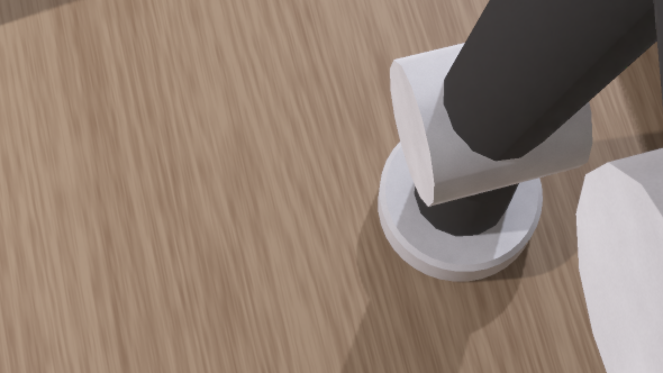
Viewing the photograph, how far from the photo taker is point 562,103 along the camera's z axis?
53.9cm

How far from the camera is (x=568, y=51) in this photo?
46.4cm

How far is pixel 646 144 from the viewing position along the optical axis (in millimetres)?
892

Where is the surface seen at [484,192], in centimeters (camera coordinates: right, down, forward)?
(10.1, 0.4, 74.0)

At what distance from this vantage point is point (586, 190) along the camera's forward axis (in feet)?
1.05

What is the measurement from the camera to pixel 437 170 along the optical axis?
666 millimetres

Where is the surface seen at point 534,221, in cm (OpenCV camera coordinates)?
(15.1, 2.6, 83.3)

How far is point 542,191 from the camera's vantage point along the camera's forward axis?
87.8cm

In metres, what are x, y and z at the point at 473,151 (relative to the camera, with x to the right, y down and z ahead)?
(0.084, -0.021, 0.664)

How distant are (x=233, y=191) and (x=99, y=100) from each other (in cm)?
13.0

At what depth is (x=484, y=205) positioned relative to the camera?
2.507 ft

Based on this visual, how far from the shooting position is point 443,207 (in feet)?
2.57

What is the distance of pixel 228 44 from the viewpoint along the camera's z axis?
36.19 inches
